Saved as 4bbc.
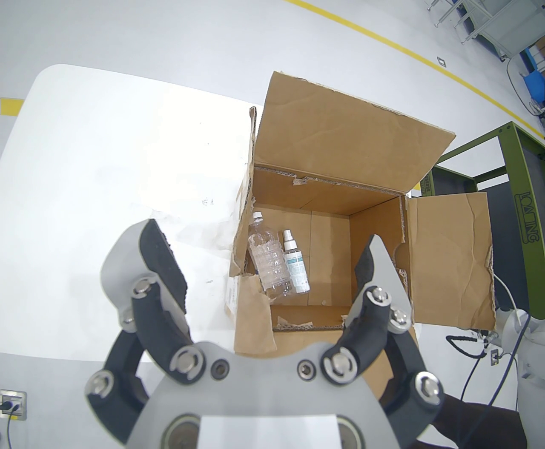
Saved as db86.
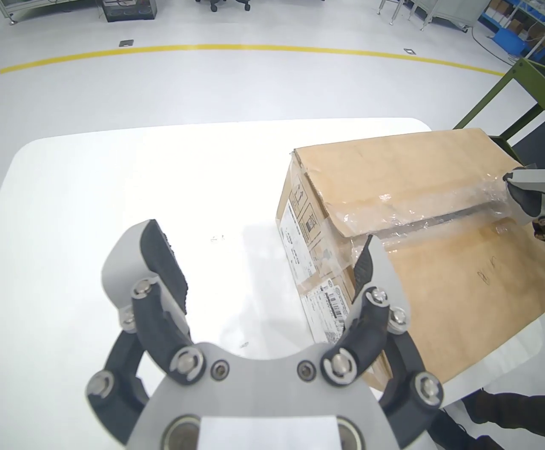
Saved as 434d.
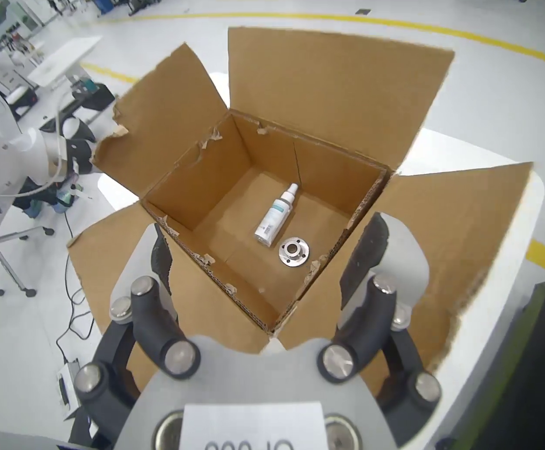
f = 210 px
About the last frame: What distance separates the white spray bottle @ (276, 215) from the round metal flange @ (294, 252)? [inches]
3.0
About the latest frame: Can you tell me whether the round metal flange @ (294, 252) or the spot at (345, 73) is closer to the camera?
spot at (345, 73)
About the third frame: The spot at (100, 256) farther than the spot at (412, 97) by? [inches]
2.8
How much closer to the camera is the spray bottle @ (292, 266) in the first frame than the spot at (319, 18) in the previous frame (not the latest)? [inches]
69.3
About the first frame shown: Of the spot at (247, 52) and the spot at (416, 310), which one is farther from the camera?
spot at (247, 52)
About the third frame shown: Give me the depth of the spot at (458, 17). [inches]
55.9
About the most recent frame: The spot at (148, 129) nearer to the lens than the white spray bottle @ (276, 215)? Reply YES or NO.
YES
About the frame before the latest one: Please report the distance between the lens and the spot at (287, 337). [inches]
11.6
